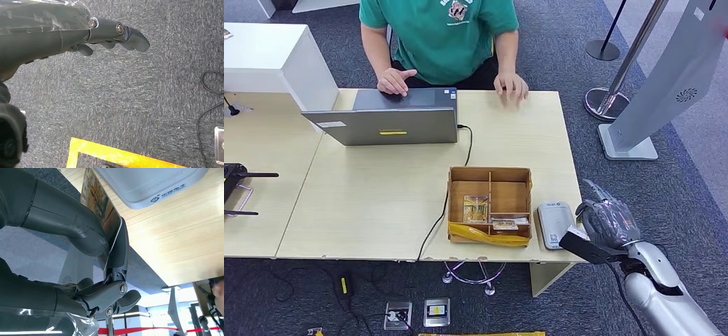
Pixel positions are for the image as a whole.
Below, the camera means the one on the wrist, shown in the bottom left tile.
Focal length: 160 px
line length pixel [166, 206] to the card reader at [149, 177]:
90 mm
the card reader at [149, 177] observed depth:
157 mm
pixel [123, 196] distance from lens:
175 mm
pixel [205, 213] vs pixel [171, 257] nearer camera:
pixel [205, 213]
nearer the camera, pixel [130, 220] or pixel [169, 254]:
pixel [130, 220]
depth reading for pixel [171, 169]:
152 mm
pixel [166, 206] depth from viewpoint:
237 mm
